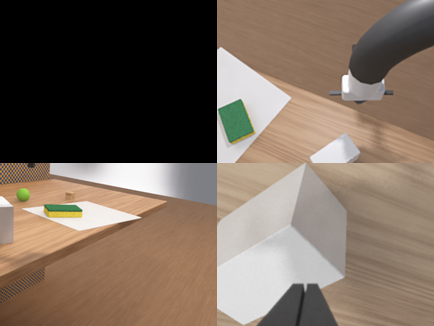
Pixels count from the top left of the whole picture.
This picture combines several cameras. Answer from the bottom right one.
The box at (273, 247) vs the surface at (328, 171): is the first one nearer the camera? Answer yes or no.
Yes
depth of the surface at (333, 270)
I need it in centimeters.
About 21.8 centimeters
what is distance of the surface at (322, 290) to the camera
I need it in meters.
About 0.363 meters
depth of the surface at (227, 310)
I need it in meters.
About 0.257 meters
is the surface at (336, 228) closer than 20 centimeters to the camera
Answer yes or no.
No
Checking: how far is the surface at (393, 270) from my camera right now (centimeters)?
About 33.3 centimeters
